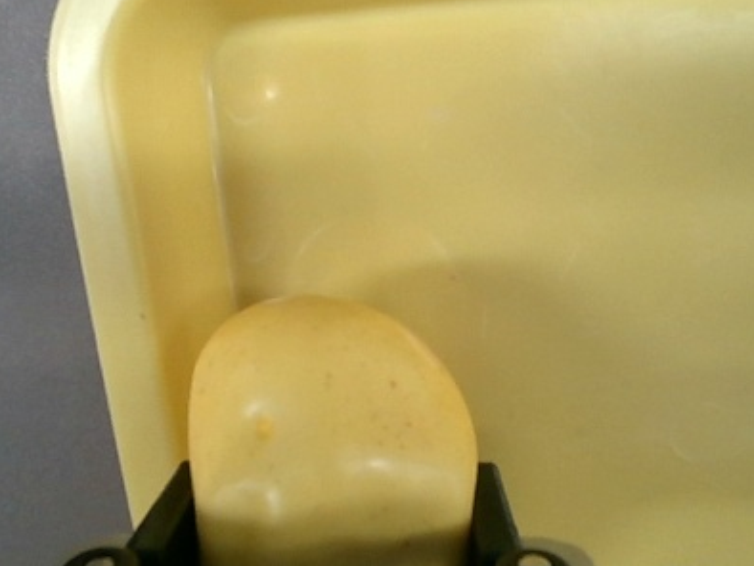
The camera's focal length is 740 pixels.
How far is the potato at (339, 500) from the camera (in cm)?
12.7
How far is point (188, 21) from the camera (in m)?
0.17
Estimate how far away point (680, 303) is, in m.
0.19
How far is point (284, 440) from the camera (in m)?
0.12
